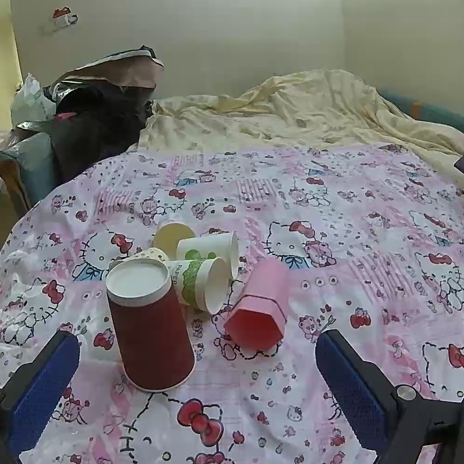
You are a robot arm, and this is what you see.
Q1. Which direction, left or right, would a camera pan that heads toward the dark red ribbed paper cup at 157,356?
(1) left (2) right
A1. (1)

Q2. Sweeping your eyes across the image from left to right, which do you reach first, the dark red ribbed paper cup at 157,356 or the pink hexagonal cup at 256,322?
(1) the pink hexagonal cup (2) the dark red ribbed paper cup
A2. (2)

